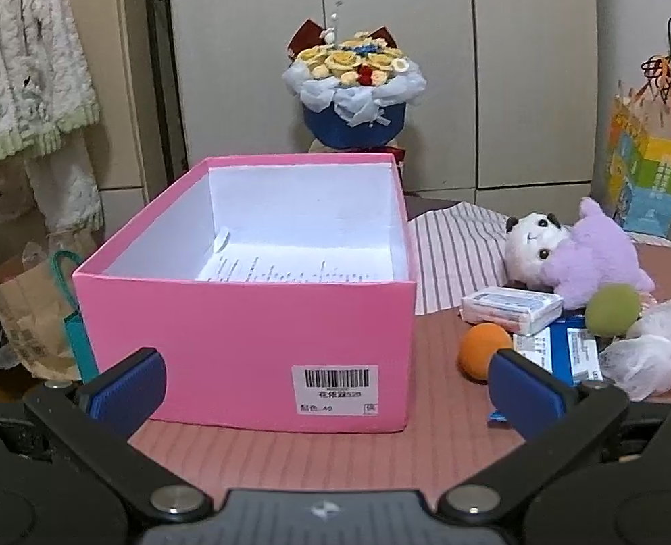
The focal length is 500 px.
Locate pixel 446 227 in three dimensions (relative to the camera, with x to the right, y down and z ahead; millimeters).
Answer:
(130, -52, 579)

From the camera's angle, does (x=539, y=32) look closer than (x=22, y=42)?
No

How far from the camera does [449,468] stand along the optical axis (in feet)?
0.903

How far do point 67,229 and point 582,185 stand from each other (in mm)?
1367

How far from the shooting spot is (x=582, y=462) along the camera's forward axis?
7.2 cm

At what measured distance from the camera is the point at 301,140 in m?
1.137

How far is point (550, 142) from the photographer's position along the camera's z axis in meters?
1.163

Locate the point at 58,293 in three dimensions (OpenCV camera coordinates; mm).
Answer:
(-648, 59, 1058)

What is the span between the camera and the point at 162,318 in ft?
0.900

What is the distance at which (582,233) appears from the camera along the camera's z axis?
0.388 metres

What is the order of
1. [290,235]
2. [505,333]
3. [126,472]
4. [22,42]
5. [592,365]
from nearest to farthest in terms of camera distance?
[126,472] → [592,365] → [505,333] → [290,235] → [22,42]

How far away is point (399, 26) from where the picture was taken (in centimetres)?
102.9

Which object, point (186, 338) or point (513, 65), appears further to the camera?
point (513, 65)

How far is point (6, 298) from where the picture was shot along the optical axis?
99.0cm

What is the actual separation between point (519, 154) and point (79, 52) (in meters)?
1.110

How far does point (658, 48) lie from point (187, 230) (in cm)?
99.7

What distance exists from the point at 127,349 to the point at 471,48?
1049mm

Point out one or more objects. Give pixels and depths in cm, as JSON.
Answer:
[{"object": "pink box", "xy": [247, 338], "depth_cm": 27.4}]
